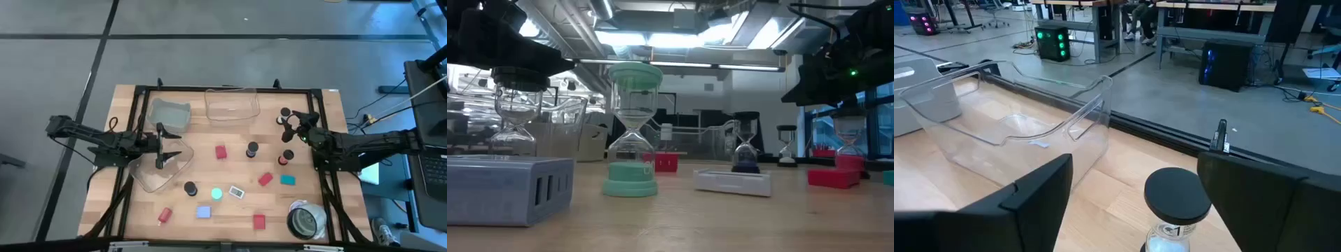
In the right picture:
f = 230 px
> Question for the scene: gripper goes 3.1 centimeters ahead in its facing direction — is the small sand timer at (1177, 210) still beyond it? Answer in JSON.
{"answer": false}
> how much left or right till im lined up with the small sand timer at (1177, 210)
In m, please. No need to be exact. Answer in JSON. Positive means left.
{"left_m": -0.03}
